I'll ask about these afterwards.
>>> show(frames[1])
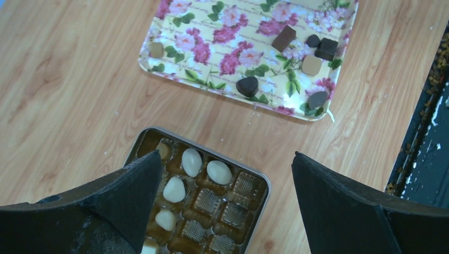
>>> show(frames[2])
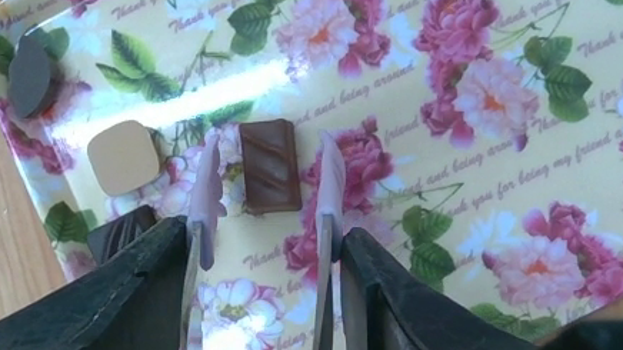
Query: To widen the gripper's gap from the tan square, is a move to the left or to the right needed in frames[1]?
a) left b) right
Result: a
